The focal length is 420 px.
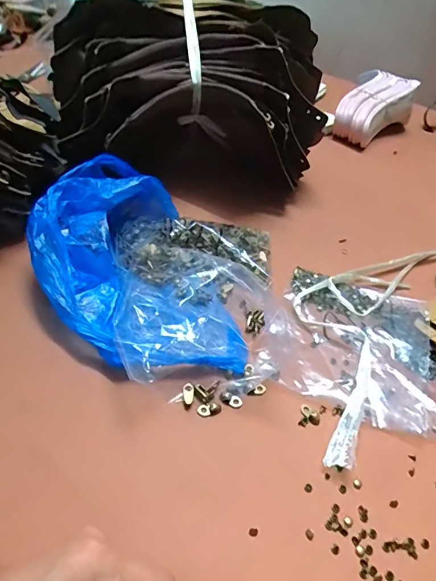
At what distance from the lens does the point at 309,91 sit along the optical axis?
0.508 metres

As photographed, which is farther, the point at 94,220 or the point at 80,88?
the point at 80,88

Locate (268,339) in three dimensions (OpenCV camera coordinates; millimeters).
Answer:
(46, 45, 381)

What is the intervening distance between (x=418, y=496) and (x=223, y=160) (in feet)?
1.745

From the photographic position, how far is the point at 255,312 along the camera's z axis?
0.404m

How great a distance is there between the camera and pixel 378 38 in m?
1.010

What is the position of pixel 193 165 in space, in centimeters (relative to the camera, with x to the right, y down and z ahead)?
(-3.7, -19.1, 64.4)

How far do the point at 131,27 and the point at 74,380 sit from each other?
41.1 cm

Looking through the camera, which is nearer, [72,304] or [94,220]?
[72,304]

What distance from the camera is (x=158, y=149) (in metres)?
0.553

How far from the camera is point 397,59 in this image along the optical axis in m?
1.018

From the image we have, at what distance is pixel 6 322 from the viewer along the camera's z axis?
1.368ft

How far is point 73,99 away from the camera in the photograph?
0.489 meters

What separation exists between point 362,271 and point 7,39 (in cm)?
93.9

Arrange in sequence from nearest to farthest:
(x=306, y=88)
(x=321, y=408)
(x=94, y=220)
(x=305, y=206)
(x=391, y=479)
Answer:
(x=391, y=479) → (x=321, y=408) → (x=94, y=220) → (x=306, y=88) → (x=305, y=206)

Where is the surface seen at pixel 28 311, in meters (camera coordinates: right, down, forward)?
(-0.190, 0.021, 0.424)

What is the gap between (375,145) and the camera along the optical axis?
705 millimetres

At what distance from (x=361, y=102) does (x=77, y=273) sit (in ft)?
1.845

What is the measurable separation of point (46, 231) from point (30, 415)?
0.726ft

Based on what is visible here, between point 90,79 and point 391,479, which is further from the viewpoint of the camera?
point 90,79

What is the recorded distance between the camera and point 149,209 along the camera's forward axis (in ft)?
1.592

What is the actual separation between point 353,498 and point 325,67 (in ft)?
3.269

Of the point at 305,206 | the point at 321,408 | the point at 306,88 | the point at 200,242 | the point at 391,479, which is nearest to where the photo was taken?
the point at 391,479
